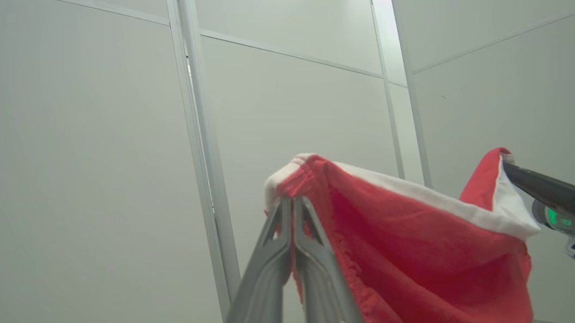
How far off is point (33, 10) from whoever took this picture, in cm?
49.0 cm.
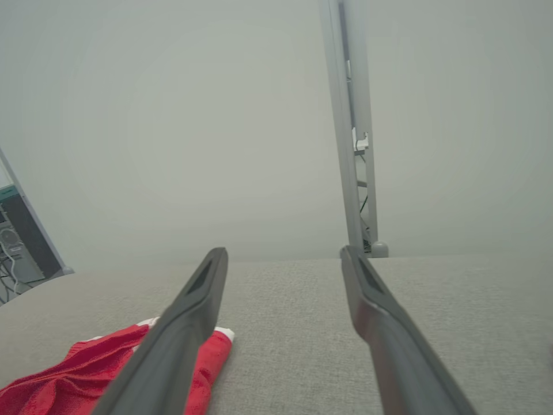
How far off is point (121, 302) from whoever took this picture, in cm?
44.1 cm.
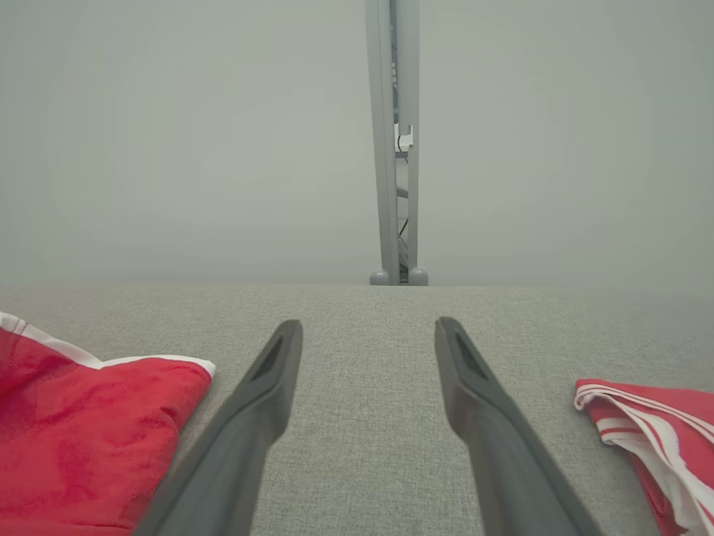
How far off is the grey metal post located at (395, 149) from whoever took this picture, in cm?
48.3 cm.
